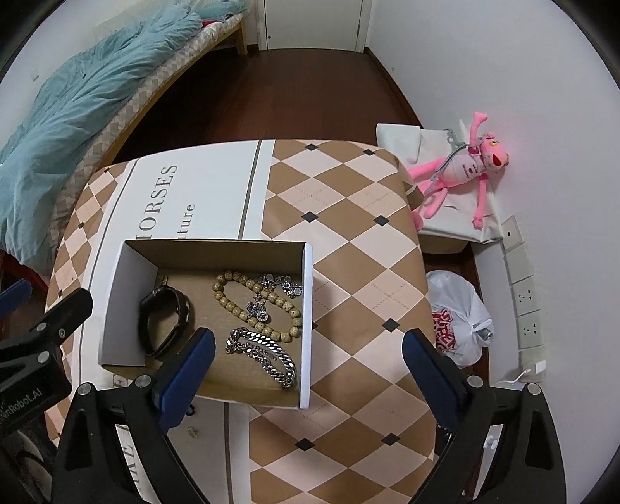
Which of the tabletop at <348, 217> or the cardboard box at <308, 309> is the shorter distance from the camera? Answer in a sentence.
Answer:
From the camera's viewpoint, the closer of the tabletop at <348, 217> and the cardboard box at <308, 309> is the cardboard box.
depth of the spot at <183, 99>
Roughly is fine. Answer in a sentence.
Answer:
From the viewpoint of this photo, the spot at <183, 99> is 112 centimeters away.
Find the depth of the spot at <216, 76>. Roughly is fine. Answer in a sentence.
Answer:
In this image, the depth of the spot at <216, 76> is roughly 125 centimeters.
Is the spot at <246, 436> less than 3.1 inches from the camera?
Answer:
no
